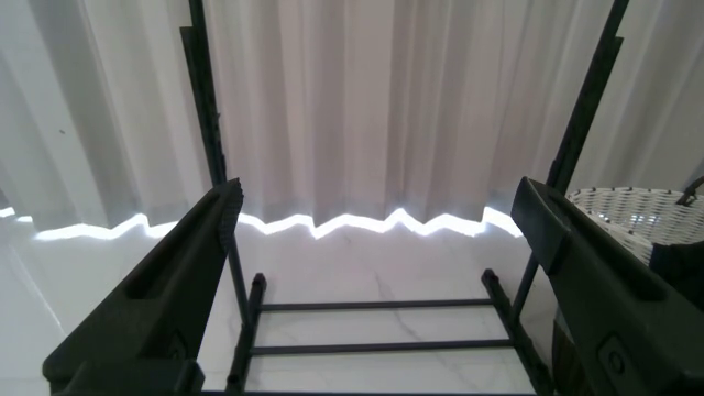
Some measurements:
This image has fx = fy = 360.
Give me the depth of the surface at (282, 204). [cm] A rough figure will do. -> 136 cm
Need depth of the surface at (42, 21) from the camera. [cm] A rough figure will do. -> 100 cm
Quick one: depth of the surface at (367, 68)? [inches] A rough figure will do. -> 43 in
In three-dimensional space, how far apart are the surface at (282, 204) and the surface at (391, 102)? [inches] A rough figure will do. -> 22 in
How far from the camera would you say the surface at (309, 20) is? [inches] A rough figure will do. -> 41 in
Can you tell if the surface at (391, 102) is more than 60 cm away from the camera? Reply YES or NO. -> YES
